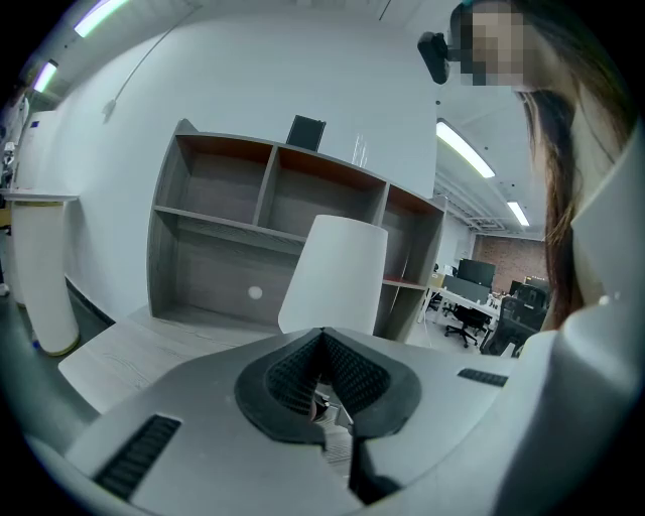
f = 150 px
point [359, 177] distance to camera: 391mm
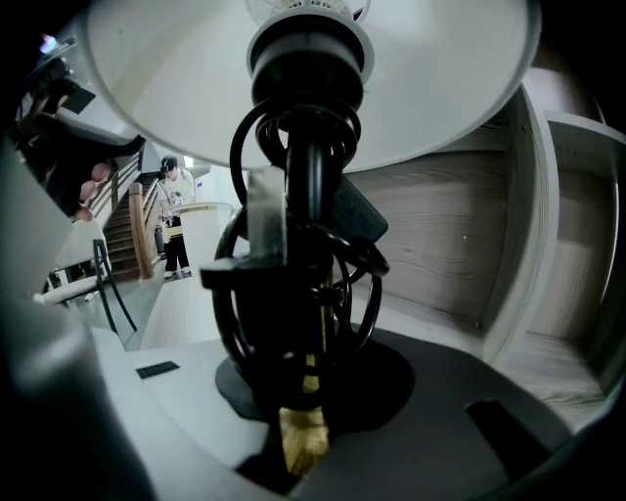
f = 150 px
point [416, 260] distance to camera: 248mm
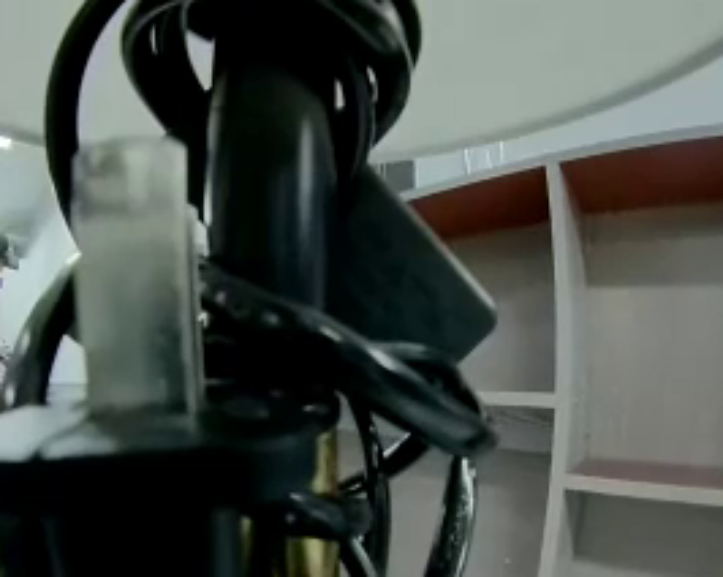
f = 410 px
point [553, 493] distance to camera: 301mm
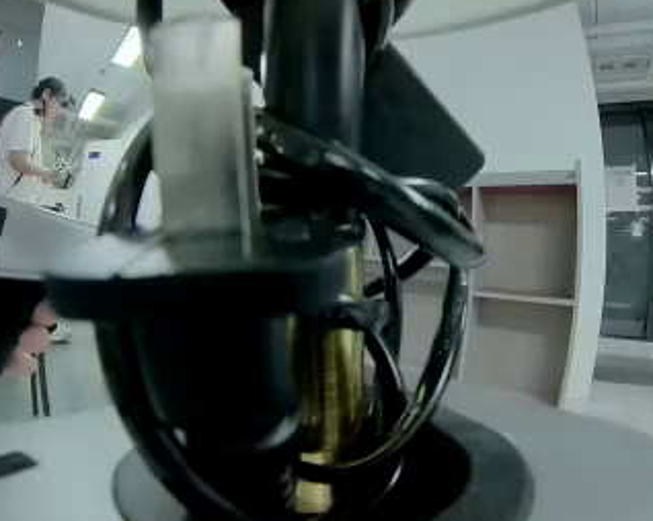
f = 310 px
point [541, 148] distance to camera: 729mm
